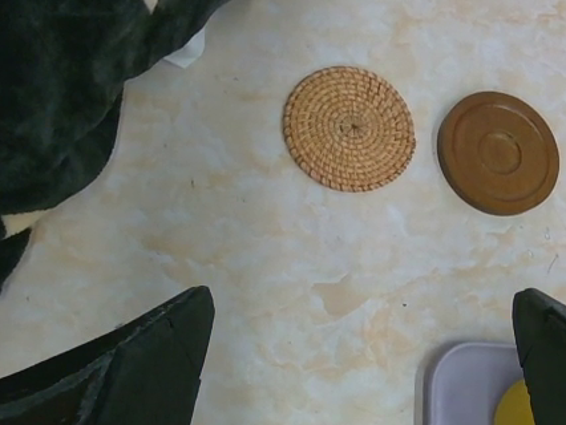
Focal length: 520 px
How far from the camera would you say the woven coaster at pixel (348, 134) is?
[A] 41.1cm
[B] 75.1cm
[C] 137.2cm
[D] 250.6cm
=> A
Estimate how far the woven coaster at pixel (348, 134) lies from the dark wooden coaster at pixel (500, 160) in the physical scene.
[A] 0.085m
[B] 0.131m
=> B
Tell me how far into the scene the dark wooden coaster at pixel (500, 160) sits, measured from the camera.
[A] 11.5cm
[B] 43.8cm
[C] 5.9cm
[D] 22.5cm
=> B
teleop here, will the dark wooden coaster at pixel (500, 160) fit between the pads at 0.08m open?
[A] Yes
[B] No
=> B
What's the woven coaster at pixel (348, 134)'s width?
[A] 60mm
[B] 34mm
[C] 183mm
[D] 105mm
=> D
